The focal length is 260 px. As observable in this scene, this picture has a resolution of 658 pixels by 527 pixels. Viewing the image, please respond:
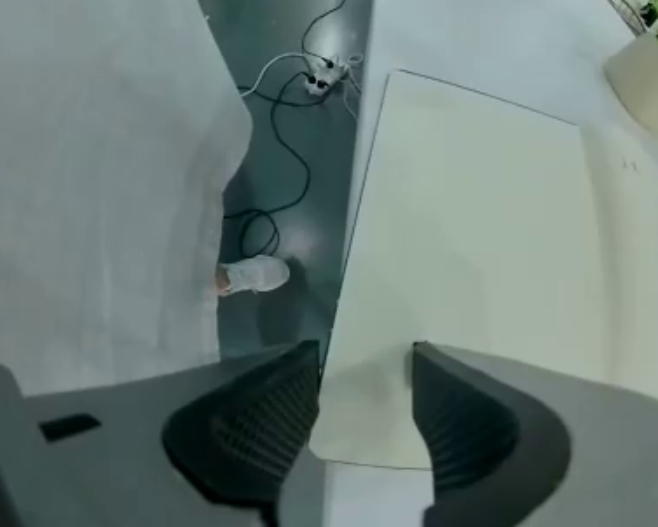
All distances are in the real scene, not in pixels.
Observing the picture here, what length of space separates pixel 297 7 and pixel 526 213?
167.0cm

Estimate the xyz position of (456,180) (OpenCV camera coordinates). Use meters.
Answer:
(0.067, -0.042, 0.123)

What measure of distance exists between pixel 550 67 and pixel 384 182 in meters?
0.22

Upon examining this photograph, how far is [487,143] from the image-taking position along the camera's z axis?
0.12 metres

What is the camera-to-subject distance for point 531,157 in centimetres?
12.2

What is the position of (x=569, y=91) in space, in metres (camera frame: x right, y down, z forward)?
(0.213, -0.145, 0.141)

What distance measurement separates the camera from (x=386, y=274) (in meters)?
0.12

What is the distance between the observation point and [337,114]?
37.81 inches

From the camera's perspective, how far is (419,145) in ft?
0.41

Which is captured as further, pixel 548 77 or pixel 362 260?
pixel 548 77

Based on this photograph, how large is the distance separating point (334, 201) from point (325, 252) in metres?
0.19

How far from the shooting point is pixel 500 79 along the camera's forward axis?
0.14 m

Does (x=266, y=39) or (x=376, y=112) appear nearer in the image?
(x=376, y=112)

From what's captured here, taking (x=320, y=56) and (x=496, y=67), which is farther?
(x=320, y=56)

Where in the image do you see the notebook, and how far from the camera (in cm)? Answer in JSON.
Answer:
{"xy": [475, 213], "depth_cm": 12.1}

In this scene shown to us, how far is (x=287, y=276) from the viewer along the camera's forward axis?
861mm

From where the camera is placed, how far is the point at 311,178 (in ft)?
3.06

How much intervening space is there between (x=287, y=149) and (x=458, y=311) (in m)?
0.97
